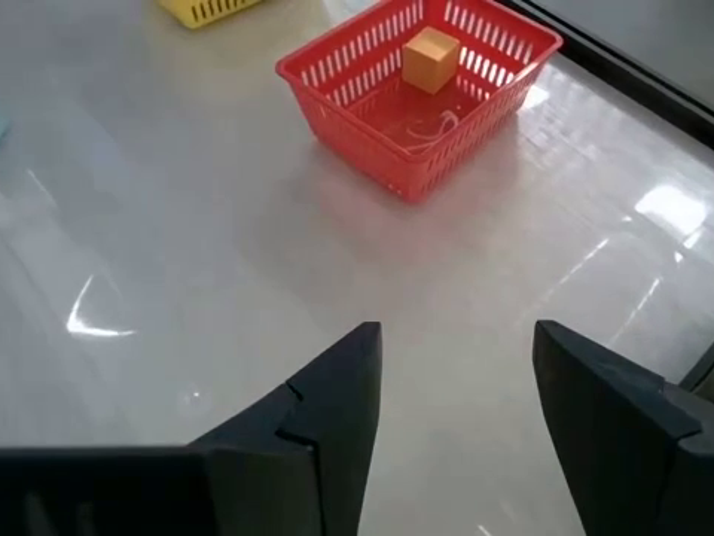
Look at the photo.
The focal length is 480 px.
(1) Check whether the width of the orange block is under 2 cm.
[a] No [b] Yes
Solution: a
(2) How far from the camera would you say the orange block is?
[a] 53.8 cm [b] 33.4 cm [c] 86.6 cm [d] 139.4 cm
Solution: b
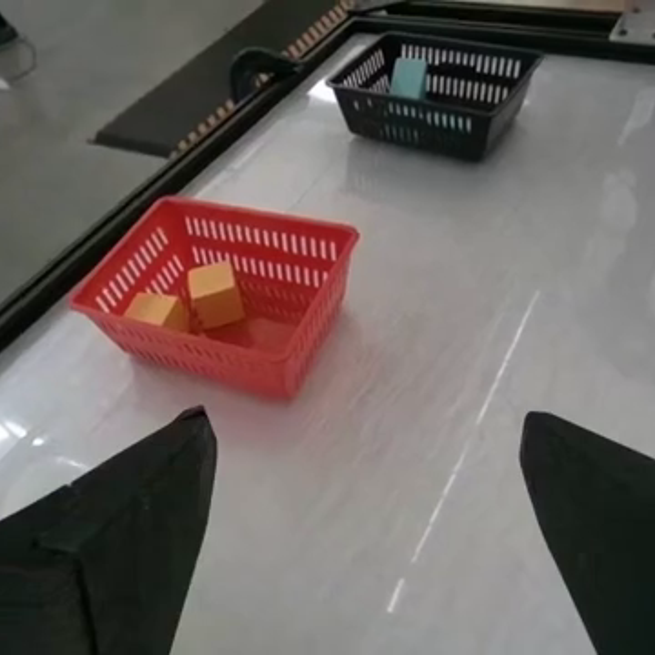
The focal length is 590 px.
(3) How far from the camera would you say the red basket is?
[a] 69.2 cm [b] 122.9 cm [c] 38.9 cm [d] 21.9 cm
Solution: c
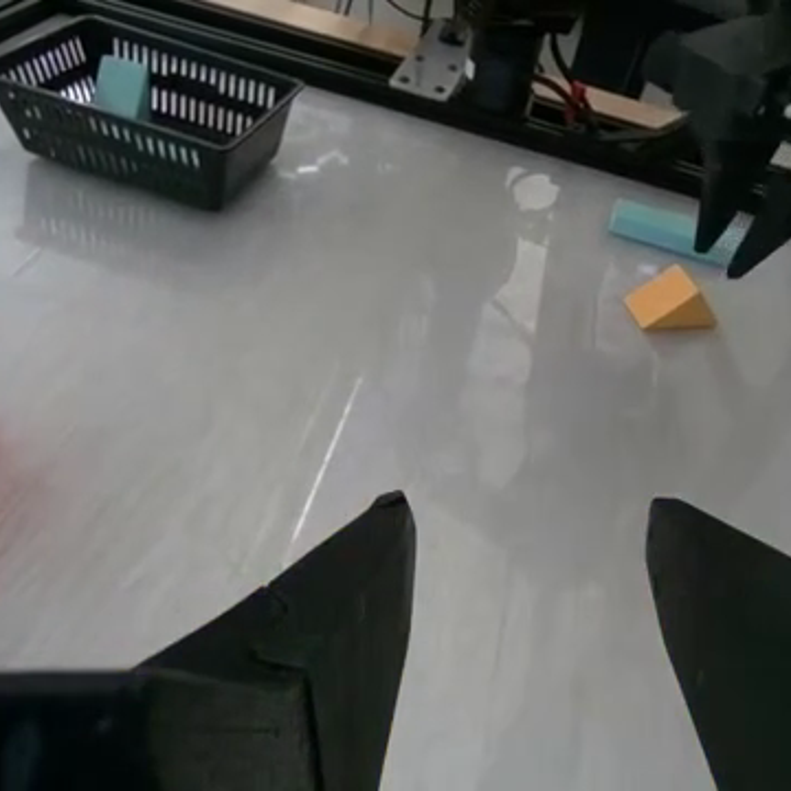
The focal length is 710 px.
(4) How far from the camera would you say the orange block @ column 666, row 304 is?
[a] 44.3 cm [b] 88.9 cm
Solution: a
